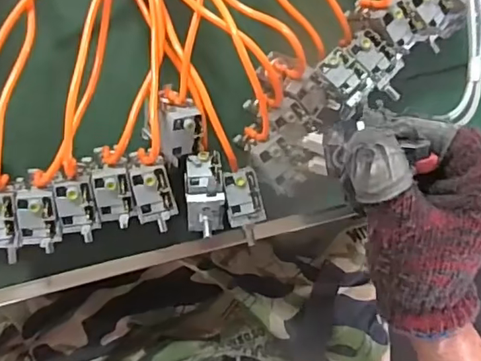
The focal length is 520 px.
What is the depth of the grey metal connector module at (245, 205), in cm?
36.7
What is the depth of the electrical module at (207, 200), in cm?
35.7
